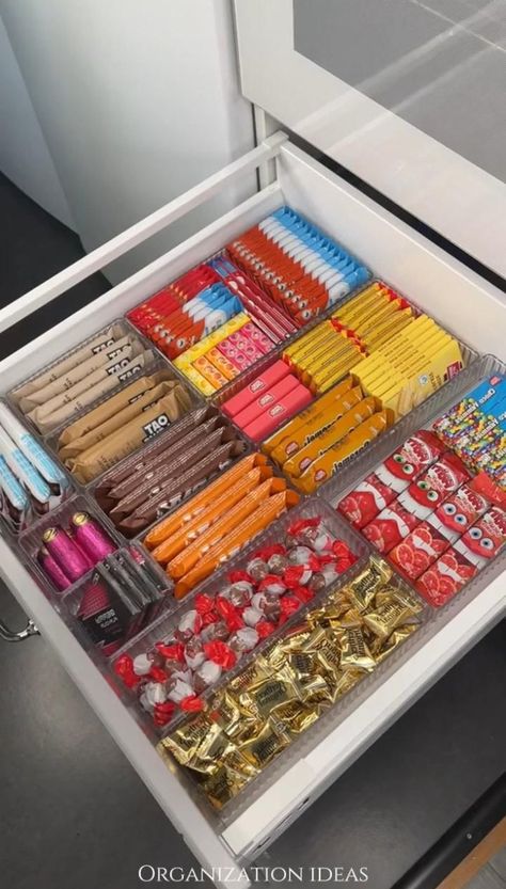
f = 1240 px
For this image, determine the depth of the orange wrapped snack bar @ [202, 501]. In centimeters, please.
approx. 111.8 cm
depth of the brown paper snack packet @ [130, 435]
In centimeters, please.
approx. 115.2 cm
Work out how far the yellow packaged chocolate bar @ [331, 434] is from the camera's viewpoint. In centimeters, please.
approx. 112.7 cm
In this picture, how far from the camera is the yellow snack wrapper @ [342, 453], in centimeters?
approx. 112.3 cm
